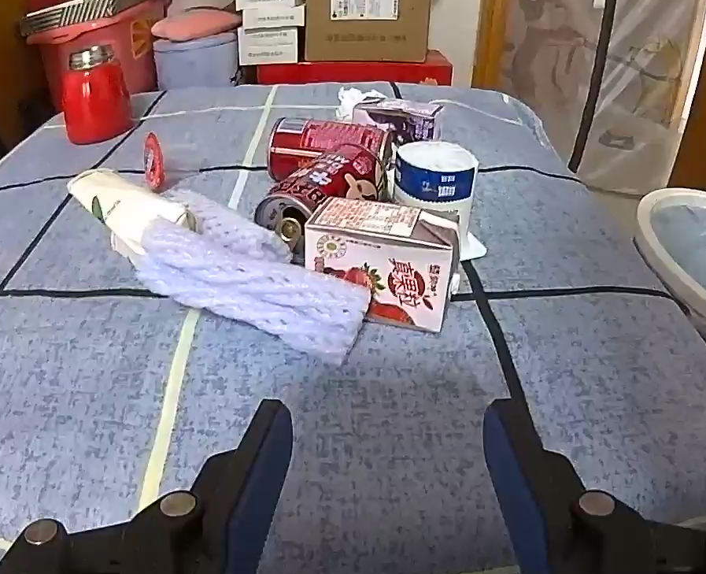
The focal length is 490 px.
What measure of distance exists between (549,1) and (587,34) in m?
0.159

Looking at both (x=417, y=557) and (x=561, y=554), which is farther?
(x=417, y=557)

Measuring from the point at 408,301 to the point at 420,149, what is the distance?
10.5cm

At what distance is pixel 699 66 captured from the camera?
46.37 inches

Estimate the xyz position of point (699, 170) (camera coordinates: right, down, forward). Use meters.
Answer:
(1.097, -0.375, 1.223)

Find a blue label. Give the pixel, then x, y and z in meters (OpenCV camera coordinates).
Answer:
(434, 183), at (0.046, -0.059, 0.266)

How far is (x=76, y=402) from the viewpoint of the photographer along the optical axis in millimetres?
200

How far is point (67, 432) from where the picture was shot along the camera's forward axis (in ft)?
0.609

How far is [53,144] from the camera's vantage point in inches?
18.27

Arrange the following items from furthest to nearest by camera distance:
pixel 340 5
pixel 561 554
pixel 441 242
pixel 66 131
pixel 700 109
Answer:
1. pixel 700 109
2. pixel 340 5
3. pixel 66 131
4. pixel 441 242
5. pixel 561 554

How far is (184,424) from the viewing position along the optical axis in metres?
0.195

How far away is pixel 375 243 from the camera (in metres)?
0.223

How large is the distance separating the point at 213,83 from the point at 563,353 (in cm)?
88.8

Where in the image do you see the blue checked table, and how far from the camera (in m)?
[366,403], 0.206 m

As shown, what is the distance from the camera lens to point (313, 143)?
0.341 metres

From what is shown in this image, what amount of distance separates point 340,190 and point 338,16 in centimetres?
71.6

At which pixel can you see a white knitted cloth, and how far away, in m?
(256, 277), 0.219 m

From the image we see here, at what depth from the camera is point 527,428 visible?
0.317 ft

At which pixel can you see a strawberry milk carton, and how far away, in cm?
[389, 261], 22.6 cm

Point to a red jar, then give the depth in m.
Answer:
[96, 94], 0.445 m

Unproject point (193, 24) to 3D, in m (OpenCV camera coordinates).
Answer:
(-0.331, -0.523, 0.835)

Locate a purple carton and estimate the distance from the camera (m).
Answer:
(401, 120), 0.376 m

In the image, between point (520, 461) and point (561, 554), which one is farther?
point (520, 461)
